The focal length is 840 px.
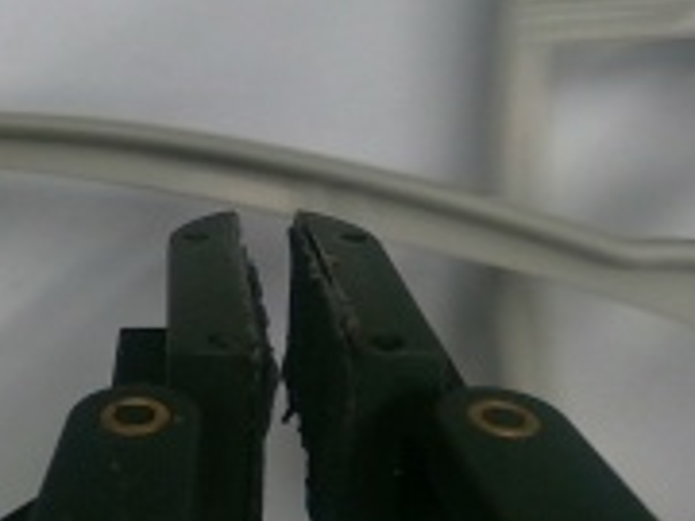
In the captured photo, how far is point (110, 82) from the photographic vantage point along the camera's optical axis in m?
0.157

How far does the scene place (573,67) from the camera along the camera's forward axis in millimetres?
169

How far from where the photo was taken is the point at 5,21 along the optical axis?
158 mm

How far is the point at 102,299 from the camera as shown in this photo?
5.58 inches

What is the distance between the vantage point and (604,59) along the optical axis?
171 mm

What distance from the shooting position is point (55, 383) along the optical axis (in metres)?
0.137

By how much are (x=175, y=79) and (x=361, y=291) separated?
8.8 centimetres

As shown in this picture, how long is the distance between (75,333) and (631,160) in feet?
0.345

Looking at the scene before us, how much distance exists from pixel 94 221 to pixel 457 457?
0.317 feet

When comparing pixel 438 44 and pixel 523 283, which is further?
pixel 438 44

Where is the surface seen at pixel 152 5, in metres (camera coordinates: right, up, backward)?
(-0.040, 0.052, -0.164)

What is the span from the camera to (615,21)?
0.167m

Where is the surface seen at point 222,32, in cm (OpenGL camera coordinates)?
(-2.5, 4.5, -16.3)

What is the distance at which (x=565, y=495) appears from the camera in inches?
2.55

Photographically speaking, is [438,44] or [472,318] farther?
[438,44]

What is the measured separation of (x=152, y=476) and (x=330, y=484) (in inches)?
0.91

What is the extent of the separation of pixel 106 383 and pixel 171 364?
68 millimetres

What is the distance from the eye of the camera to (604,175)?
0.162 m

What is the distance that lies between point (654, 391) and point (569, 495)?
0.300ft

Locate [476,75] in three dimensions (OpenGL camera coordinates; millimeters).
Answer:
(24, 36, -166)
